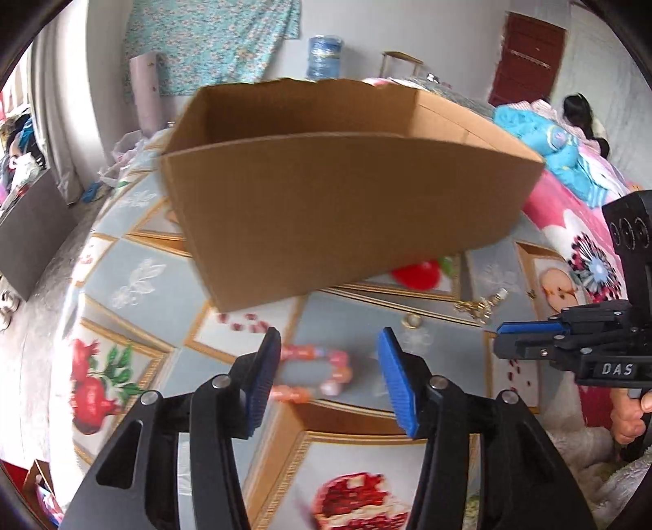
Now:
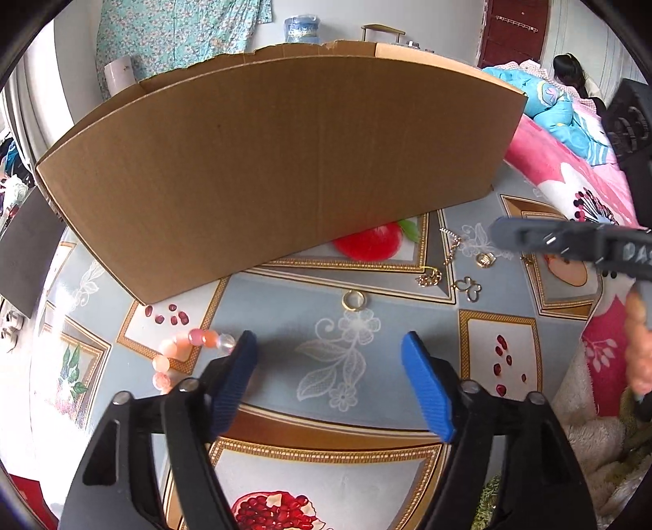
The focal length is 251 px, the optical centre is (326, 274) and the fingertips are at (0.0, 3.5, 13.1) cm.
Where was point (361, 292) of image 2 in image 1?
[415, 314]
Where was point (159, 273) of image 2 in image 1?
[243, 285]
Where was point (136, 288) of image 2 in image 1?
[221, 297]
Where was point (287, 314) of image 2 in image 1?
[360, 328]
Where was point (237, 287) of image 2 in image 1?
[316, 304]
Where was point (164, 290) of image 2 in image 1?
[244, 301]
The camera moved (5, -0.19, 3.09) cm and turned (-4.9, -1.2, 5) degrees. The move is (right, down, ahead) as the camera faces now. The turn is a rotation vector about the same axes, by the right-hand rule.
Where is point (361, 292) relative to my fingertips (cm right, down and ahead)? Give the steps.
Same point in image 1: (415, 314)
Lens distortion: too large to triangulate
Depth by eye ≈ 14.1 cm
Right of the camera = (x - centre x) * depth / focal length = (361 - 326) * 14.1 / 251 = 2.0 cm
Down from the camera = (y - centre y) * depth / focal length = (292 - 274) * 14.1 / 251 = 1.0 cm
From the fingertips = (right, down, depth) - fingertips = (2.0, 1.0, 14.1) - (0.0, 3.5, 13.1) = (2.0, -2.5, 1.0) cm
If I closed now, would that point be between the fingertips? no
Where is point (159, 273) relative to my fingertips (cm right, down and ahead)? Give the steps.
Same point in image 1: (243, 285)
Lens distortion: too large to triangulate
Depth by eye ≈ 11.6 cm
Right of the camera ≈ -9.2 cm
Down from the camera ≈ -0.1 cm
From the fingertips = (right, down, depth) - fingertips = (-9.2, -0.1, 11.6) - (0.0, 3.5, 13.1) = (-9.2, -3.6, -1.5) cm
If I closed now, would that point be between the fingertips? no
